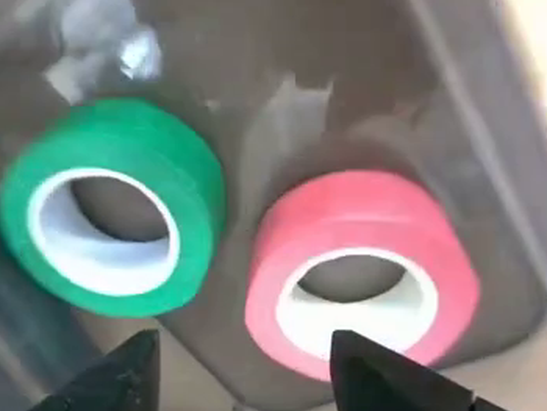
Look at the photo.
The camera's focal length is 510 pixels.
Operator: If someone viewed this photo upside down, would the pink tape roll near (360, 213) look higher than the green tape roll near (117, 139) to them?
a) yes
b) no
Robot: a) yes
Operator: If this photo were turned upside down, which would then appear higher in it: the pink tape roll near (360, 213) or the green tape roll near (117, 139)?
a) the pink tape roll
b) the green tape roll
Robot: a) the pink tape roll
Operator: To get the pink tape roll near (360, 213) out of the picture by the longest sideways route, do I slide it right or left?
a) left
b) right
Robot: a) left
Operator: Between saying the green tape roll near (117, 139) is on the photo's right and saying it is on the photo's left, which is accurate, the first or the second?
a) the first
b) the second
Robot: b) the second
